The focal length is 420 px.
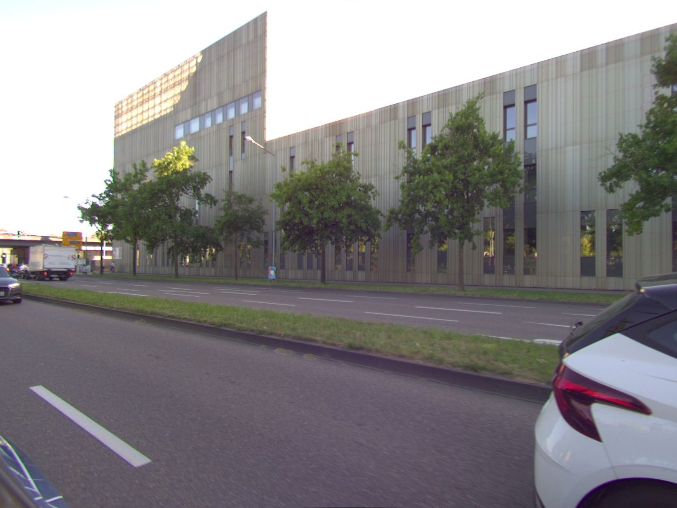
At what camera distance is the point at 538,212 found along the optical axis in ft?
82.5

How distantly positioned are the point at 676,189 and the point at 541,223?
10403 mm

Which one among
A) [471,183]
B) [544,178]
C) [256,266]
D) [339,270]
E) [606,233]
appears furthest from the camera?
[256,266]

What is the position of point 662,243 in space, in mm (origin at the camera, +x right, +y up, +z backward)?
(16635, 507, -21010)

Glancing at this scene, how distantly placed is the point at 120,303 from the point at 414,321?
8.95 metres

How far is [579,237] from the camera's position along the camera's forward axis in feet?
77.5

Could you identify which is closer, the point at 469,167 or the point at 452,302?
the point at 452,302

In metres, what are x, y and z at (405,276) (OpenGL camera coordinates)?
(5.05, -1.66, -31.62)

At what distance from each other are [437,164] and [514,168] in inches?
139

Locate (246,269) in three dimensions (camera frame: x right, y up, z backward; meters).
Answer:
(-9.79, -1.58, -45.33)

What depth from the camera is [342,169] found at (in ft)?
88.9

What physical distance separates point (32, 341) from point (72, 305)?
6.30 meters

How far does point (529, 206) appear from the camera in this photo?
84.0ft

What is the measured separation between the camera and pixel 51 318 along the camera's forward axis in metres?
11.7

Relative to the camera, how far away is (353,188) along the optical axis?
88.8ft

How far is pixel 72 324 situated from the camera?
34.2ft

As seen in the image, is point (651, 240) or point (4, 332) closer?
point (4, 332)

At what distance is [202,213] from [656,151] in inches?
1810

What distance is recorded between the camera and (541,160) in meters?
25.1

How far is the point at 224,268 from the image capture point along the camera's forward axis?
48064mm

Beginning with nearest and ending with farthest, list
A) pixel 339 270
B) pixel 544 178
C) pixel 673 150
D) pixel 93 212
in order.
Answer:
pixel 673 150 → pixel 544 178 → pixel 339 270 → pixel 93 212

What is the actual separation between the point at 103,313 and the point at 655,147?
19072mm

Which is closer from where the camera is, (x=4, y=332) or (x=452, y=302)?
(x=4, y=332)
